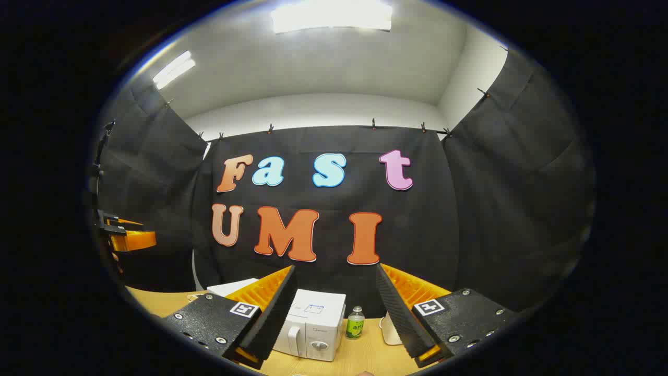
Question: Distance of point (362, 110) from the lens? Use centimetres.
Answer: 183 cm

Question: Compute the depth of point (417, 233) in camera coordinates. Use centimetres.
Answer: 75 cm

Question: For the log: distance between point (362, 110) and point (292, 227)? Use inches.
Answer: 70 in

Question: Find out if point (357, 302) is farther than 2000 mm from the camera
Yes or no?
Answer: No

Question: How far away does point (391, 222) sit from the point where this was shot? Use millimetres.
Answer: 784 mm

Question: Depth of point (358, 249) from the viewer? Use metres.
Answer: 0.75 m

